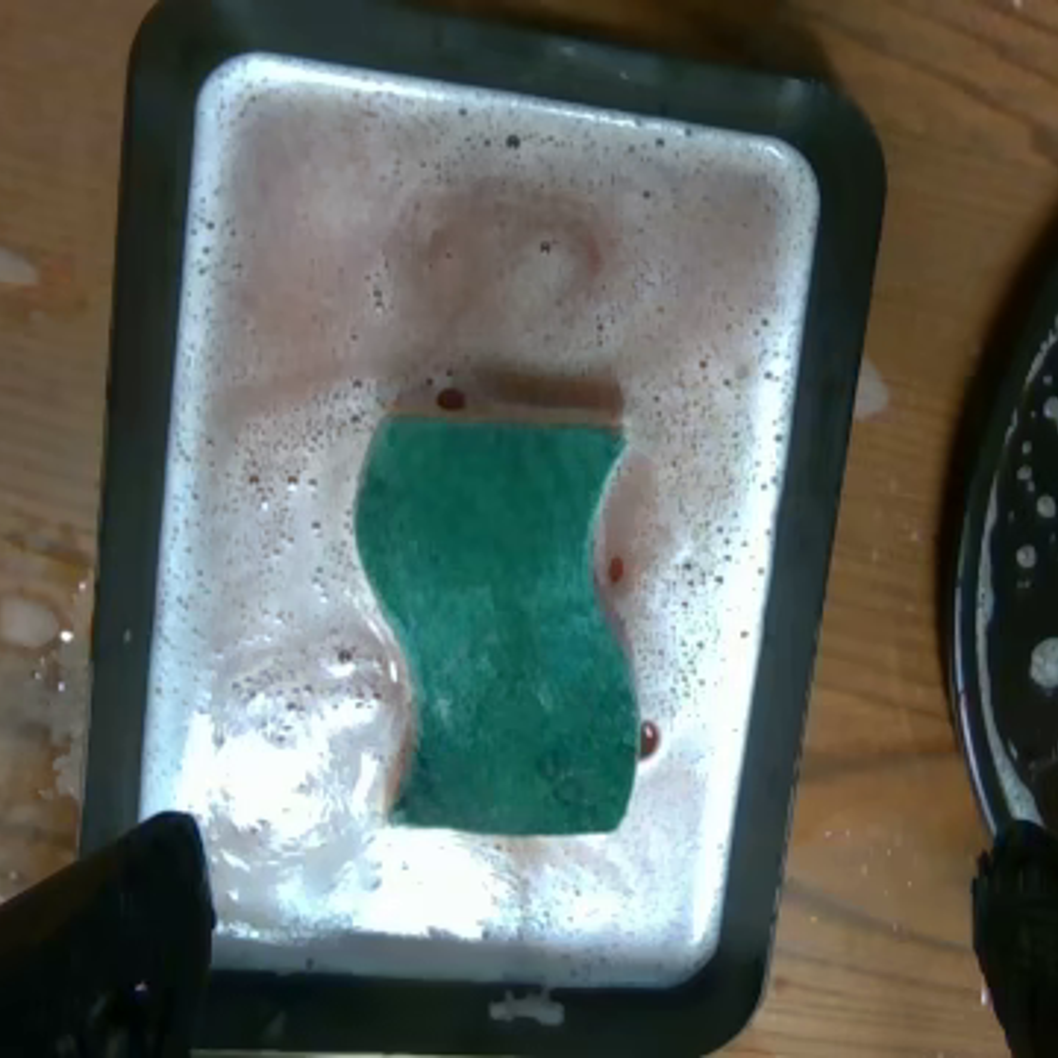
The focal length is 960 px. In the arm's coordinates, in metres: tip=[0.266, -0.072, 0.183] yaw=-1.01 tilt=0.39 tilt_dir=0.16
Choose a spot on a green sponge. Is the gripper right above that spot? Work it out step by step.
Green sponge: pixel (480, 489)
Going straight down, the gripper lands at: (496, 596)
Gap right in the picture ≈ -0.005 m
Gap up in the picture ≈ 0.028 m
Picture right, in the arm's axes = (cos(yaw), sin(yaw)) = (cos(-1.01), sin(-1.01)) = (0.532, -0.847)
Picture up, in the arm's axes = (-sin(yaw), cos(yaw)) = (0.847, 0.532)
Move = gap right · picture right + gap up · picture up = -0.005 · (0.532, -0.847) + 0.028 · (0.847, 0.532) = (0.021, 0.019) m
New position = tip + move = (0.266, -0.072) + (0.021, 0.019) = (0.287, -0.053) m
Distance to move = √(0.021² + 0.019²) = 0.028 m
Lined up (within 0.02 m)? 0.028 ≥ 0.02, so no
